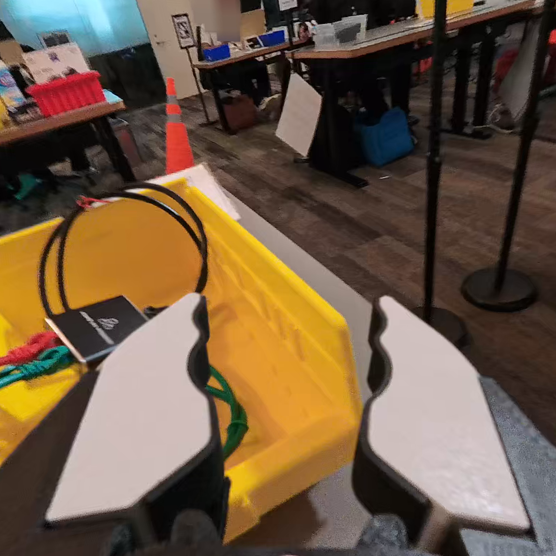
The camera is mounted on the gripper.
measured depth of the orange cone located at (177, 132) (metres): 3.004
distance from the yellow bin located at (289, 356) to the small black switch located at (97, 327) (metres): 0.129
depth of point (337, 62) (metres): 2.258
